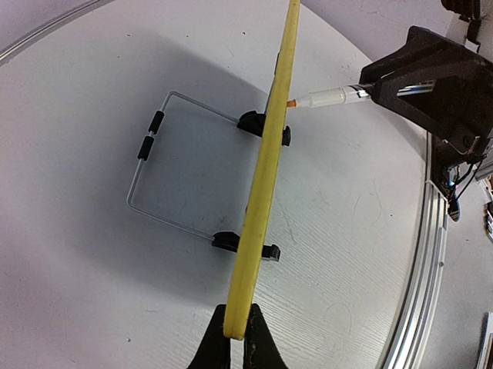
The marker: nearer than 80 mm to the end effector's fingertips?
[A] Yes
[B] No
[B] No

